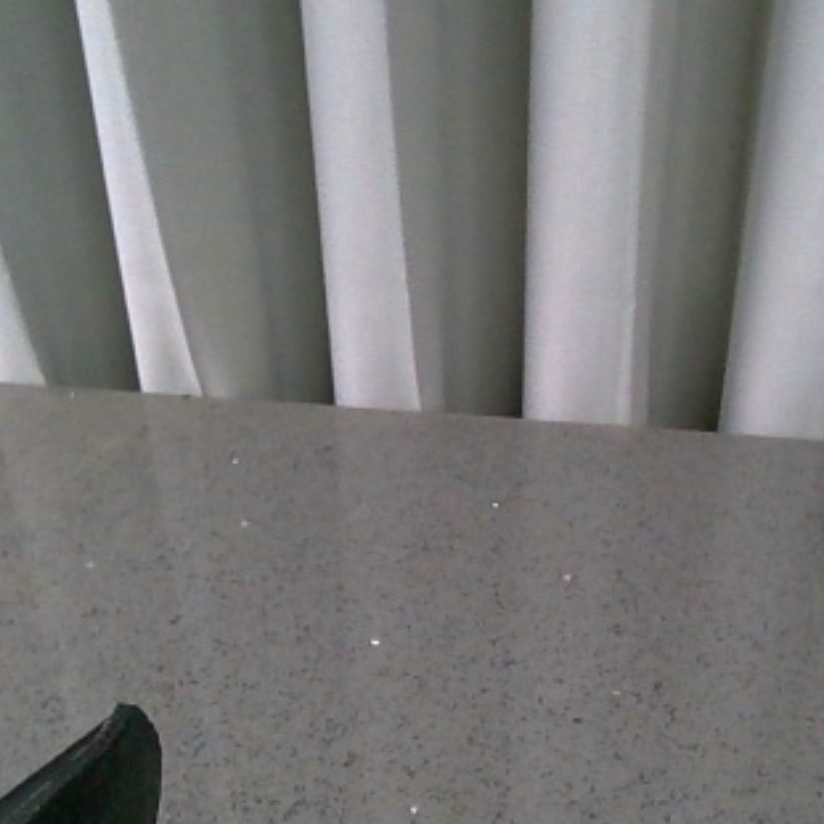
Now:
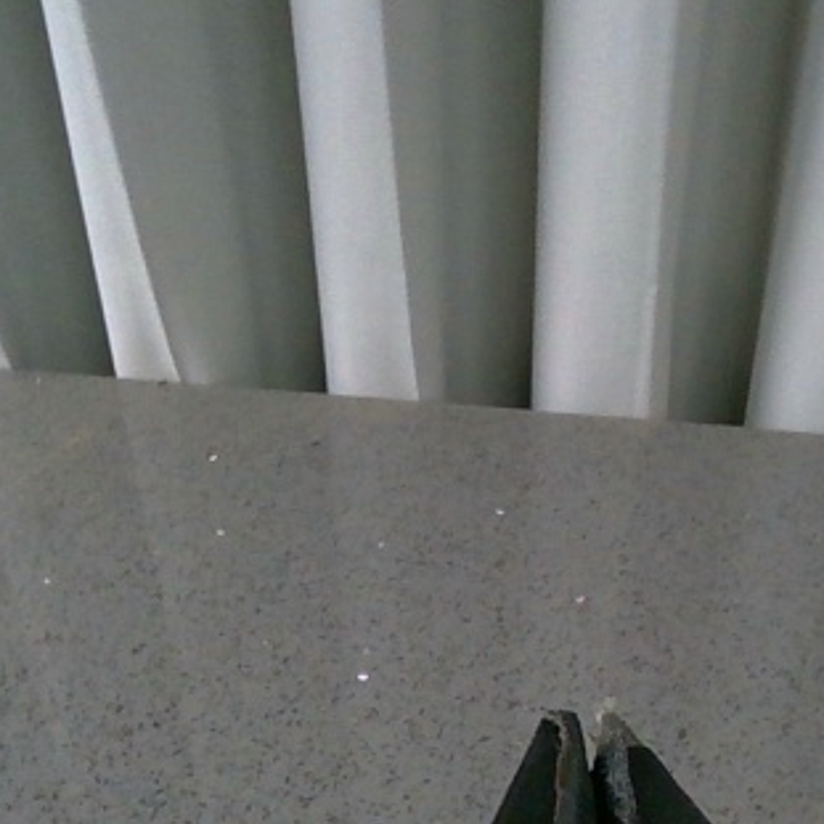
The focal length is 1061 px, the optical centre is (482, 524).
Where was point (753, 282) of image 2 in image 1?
[723, 299]
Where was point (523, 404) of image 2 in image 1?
[515, 413]
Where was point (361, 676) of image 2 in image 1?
[374, 642]
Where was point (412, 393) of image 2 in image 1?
[413, 405]
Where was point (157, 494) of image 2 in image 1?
[185, 491]
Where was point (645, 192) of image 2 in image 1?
[623, 218]
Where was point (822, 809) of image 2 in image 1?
[779, 745]
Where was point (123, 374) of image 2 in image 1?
[148, 389]
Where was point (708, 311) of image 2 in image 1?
[683, 326]
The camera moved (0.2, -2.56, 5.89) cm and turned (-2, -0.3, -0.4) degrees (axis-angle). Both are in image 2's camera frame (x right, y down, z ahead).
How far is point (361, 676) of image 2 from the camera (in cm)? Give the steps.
Match in image 1: (374, 642)
Lens distortion: small
Without the rotation = (374, 642) rotated by (2, 0.3, 0.4) degrees = (379, 604)
Shift in y = 604 - 676 = -72 px
Pixels from centre = 604 - 524 = 80 px
Depth = (focal length * move down - pixels from centre * move ahead) / shift = (1061 * (-2.56) - 80 * 5.89) / (-72) = (-2716.16 - 471.2) / (-72) = -3187.36 / (-72) = 44.3 cm
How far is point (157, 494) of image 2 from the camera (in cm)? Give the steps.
Match in image 1: (185, 491)
Lens distortion: small
Without the rotation = (185, 491) rotated by (2, 0.3, 0.4) degrees = (191, 452)
Shift in y = 452 - 494 = -42 px
Pixels from centre = 452 - 524 = -72 px
Depth = (focal length * move down - pixels from centre * move ahead) / shift = (1061 * (-2.56) - (-72) * 5.89) / (-42) = (-2716.16 - (-424.08)) / (-42) = -2292.08 / (-42) = 54.6 cm
